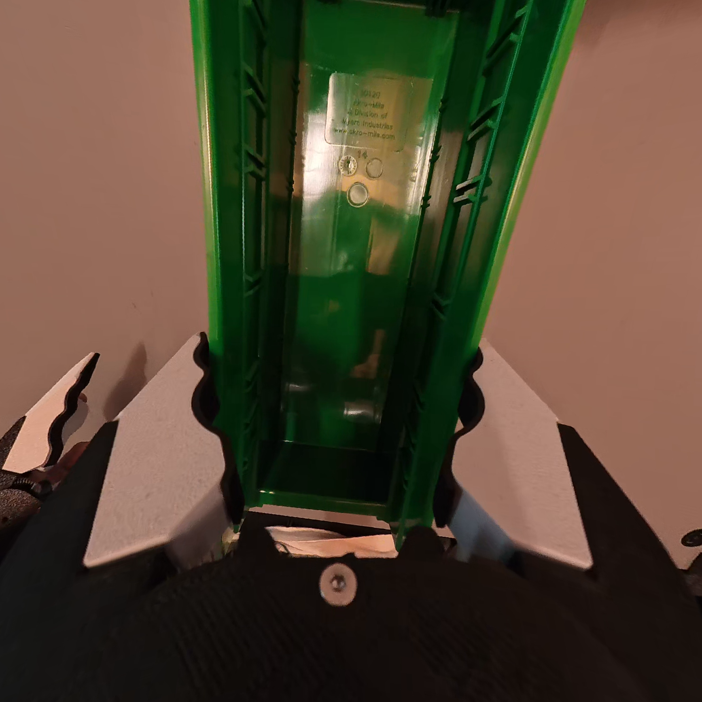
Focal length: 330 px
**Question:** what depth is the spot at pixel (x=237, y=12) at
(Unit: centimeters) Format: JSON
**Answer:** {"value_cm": 10.9}

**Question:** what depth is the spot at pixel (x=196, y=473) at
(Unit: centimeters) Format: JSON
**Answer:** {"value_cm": 6.9}

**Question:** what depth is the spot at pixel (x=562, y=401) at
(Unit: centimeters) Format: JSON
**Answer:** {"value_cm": 35.7}

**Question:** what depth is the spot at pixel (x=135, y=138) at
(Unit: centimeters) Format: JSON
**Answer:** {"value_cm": 25.6}

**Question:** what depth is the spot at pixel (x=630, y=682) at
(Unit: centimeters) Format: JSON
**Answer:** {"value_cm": 4.4}

